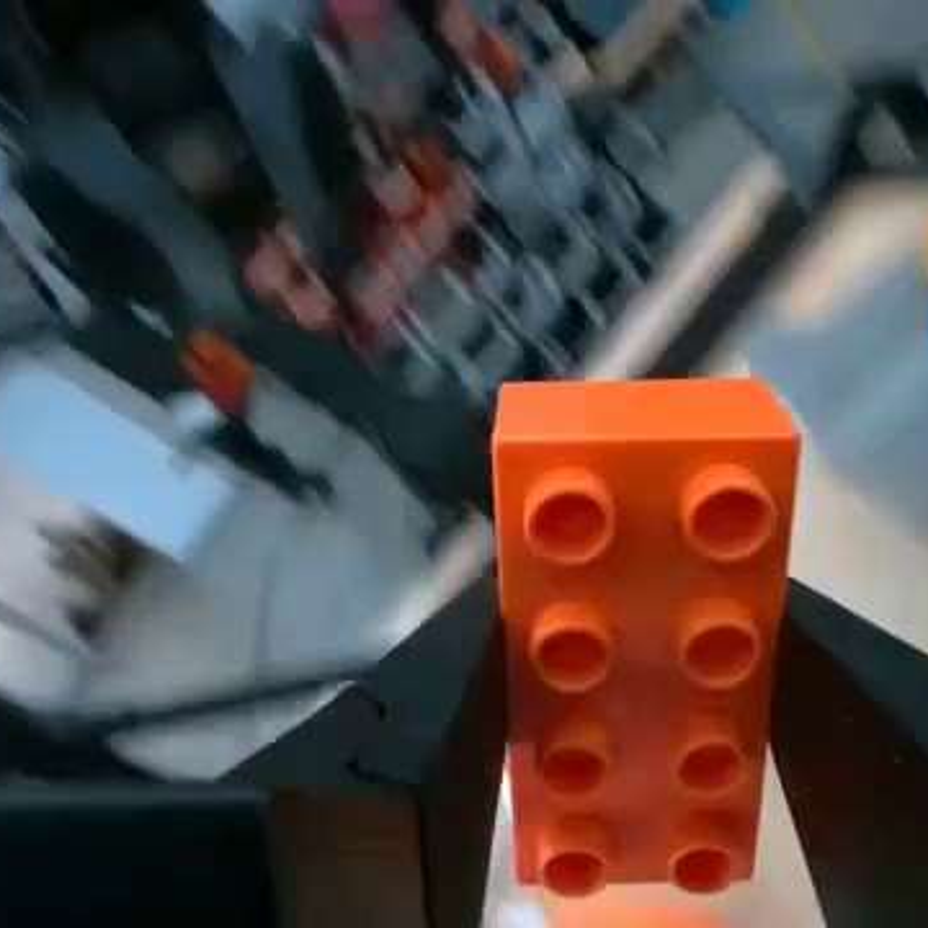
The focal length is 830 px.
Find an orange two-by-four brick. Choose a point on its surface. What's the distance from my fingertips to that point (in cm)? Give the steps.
Where the fingertips would meet: pixel (628, 610), depth ≈ 10.9 cm
Orange two-by-four brick: pixel (643, 465), depth ≈ 8.5 cm
Ahead = object depth - fingertip depth = 8.5 - 10.9 = -2.4 cm
Right of the fingertips ≈ -0.1 cm
Down from the fingertips ≈ -1.9 cm
Distance = √(ahead² + right² + down²) = √((-2.4)² + (-0.1)² + (-1.9)²) = 3.1 cm
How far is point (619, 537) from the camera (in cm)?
8.8
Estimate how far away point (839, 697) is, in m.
0.078
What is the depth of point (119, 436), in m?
4.658
